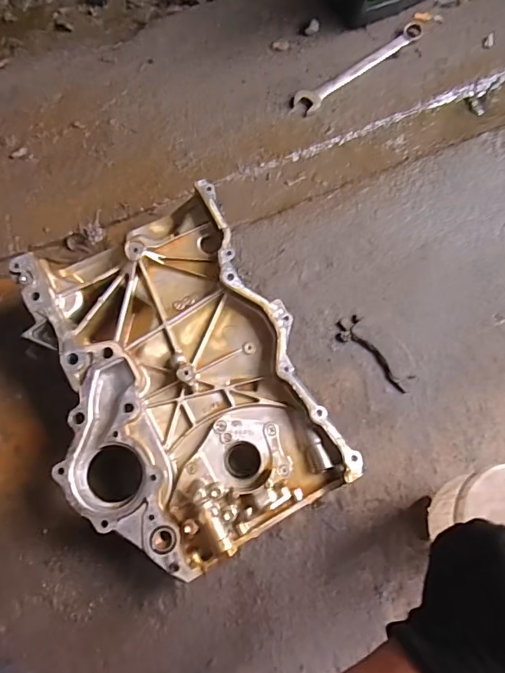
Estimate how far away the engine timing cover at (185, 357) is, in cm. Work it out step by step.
Edges: (27, 253), (192, 581)
Actual size across the line of sight ≈ 43.1 cm
Size in pixels = √((192 − 27)² + (581 − 253)²) = 367 px
Focal length ≈ 460 px
Distance from the camera = focal length × actual size ÷ size in pixels = 460 × 43.1 ÷ 367 = 54.0 cm
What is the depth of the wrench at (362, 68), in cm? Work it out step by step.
Edges: (293, 109), (422, 29)
Actual size across the line of sight ≈ 24.0 cm
Size in pixels = √((422 − 293)² + (109 − 29)²) = 152 px
Distance from the camera = focal length × actual size ÷ size in pixels = 460 × 24.0 ÷ 152 = 72.6 cm
